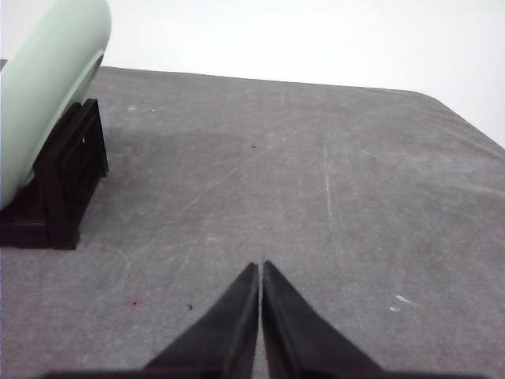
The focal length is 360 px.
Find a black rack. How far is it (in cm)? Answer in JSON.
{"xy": [43, 217], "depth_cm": 26.5}
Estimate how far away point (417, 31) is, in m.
0.65
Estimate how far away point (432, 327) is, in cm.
24.9
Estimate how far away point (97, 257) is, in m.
0.27
